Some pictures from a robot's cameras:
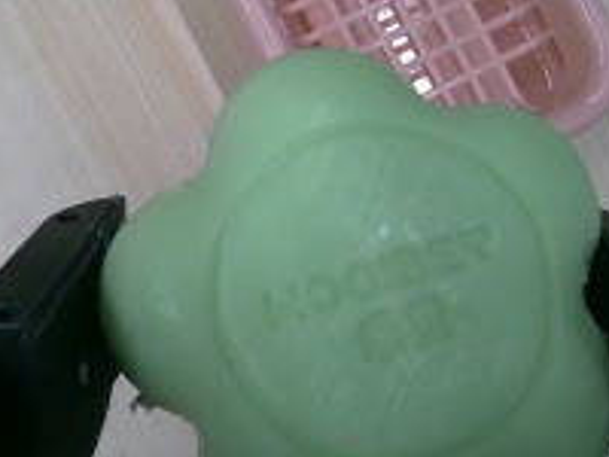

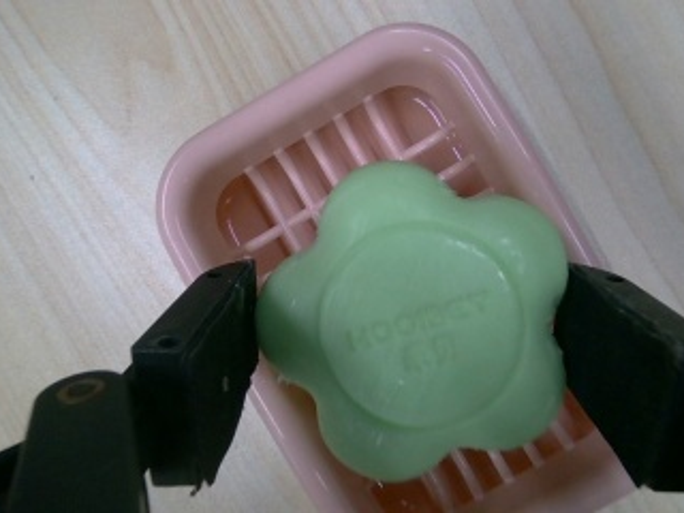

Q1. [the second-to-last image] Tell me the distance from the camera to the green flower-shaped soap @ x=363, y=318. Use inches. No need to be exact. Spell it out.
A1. Three inches

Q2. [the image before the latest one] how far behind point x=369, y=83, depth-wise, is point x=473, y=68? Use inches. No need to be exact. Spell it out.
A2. Four inches

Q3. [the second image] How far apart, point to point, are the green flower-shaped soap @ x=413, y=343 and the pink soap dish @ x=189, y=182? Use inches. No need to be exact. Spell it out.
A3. Three inches

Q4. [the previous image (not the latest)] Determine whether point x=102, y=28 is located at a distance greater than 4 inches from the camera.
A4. Yes

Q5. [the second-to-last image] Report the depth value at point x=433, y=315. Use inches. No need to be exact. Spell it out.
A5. Three inches

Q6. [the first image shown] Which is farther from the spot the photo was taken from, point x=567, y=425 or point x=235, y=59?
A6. Point x=235, y=59

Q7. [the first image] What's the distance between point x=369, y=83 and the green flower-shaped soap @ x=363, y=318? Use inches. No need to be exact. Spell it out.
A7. One inch

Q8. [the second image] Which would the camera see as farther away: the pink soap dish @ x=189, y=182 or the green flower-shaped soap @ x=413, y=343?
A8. The pink soap dish

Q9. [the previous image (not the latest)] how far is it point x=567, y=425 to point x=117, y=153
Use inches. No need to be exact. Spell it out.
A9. Six inches

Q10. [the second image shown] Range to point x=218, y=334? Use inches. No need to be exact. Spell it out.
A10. Three inches

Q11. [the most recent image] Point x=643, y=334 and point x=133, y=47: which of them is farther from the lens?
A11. Point x=133, y=47

